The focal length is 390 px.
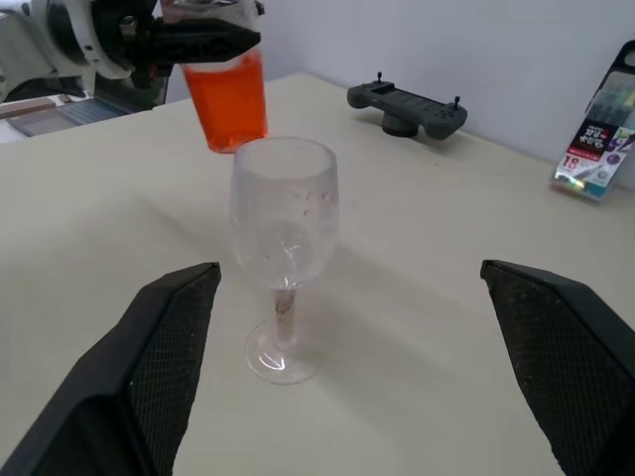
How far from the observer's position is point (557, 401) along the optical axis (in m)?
0.073

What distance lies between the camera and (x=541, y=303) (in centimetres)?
7.9

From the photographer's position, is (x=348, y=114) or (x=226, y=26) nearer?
(x=226, y=26)

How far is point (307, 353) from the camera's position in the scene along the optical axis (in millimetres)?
319

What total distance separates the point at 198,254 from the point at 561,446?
380 millimetres

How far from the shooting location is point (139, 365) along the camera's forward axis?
0.061 m

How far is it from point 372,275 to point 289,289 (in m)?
0.153

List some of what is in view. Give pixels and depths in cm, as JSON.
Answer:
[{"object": "grey handheld controller", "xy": [408, 105], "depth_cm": 65.7}]

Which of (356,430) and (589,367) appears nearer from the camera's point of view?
(589,367)

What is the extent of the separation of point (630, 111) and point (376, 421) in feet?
1.720

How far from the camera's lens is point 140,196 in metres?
0.499

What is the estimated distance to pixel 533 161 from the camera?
2.083ft

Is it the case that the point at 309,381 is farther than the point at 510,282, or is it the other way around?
the point at 309,381

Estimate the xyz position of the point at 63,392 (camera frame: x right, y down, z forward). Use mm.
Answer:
(-38, 23, 58)

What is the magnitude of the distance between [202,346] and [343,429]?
8.48 inches

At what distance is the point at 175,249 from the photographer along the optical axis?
0.418 metres

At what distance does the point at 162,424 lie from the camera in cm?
6.7

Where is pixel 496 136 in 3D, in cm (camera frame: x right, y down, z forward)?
(31.9, -17.7, 67.5)
